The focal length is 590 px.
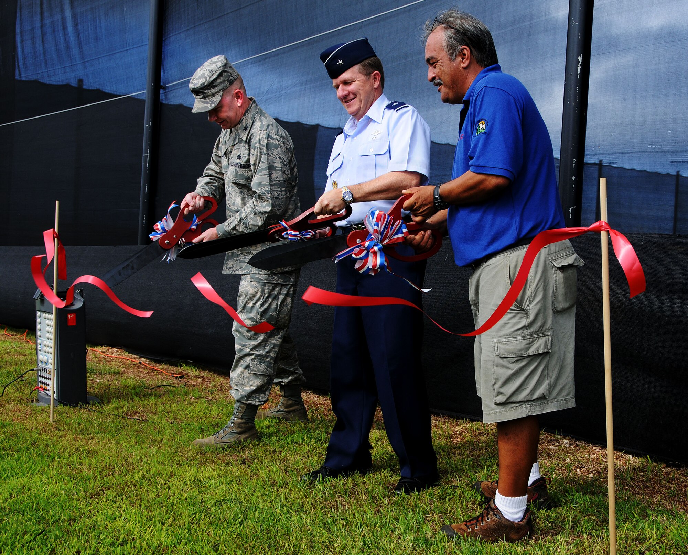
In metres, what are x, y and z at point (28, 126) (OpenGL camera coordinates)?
(-3.42, 1.64, -6.43)

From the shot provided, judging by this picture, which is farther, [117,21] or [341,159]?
[117,21]

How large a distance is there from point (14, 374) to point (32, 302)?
2071 millimetres

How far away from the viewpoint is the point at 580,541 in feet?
5.61

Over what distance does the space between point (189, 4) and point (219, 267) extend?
2.39 metres

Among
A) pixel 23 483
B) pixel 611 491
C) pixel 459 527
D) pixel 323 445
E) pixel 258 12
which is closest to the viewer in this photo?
pixel 611 491

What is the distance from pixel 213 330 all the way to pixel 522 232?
308 cm

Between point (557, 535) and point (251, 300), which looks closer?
point (557, 535)

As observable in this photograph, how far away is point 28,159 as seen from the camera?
645 cm

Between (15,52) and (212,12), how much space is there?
3134mm

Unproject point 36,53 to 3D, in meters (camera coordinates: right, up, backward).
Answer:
(-3.29, 2.40, -6.33)

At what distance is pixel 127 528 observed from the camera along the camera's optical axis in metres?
1.77

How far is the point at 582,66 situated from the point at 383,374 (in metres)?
1.79

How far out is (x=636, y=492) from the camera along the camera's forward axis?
2.13 meters

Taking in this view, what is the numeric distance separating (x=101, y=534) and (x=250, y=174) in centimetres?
157

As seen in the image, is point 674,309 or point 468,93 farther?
point 674,309

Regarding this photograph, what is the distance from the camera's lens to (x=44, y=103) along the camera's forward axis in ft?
20.6

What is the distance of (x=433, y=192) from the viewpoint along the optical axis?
5.83 feet

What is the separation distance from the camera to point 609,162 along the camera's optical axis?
110 inches

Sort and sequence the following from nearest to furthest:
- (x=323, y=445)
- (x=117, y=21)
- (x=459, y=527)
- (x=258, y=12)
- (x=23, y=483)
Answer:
1. (x=459, y=527)
2. (x=23, y=483)
3. (x=323, y=445)
4. (x=258, y=12)
5. (x=117, y=21)

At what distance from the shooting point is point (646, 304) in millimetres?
2414

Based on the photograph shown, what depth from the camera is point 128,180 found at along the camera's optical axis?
5484 millimetres

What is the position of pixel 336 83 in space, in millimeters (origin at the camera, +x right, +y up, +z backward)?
(-27, 754, -2303)
